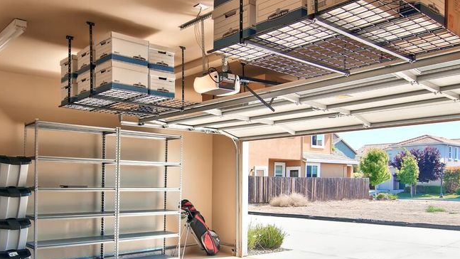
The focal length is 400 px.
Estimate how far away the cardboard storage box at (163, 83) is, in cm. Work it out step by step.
Edges: (162, 70), (162, 96)
Real size ≈ 29.2 cm
Size in pixels = 96 - 70 = 26 px
Distance = focal length × real size / size in pixels = 400 × 29.2 / 26 = 449.2 cm
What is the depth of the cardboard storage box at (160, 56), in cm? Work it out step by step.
Edges: (161, 45), (161, 70)
Real size ≈ 27.7 cm
Size in pixels = 70 - 45 = 25 px
Distance = focal length × real size / size in pixels = 400 × 27.7 / 25 = 443.2 cm
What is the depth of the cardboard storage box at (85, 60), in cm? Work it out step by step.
Edges: (85, 47), (83, 71)
Real size ≈ 27.0 cm
Size in pixels = √((85 - 83)² + (71 - 47)²) = 24 px
Distance = focal length × real size / size in pixels = 400 × 27.0 / 24 = 450.0 cm
